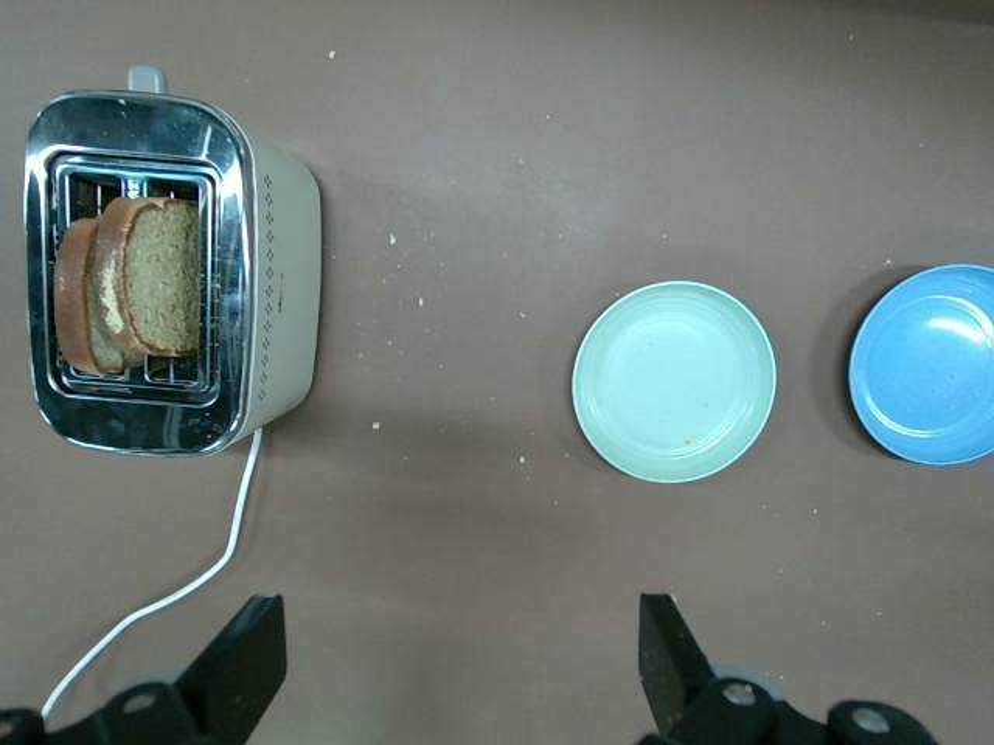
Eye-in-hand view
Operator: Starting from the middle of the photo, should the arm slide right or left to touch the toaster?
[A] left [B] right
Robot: [A]
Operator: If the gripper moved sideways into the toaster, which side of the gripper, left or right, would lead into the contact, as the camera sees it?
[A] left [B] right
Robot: [A]
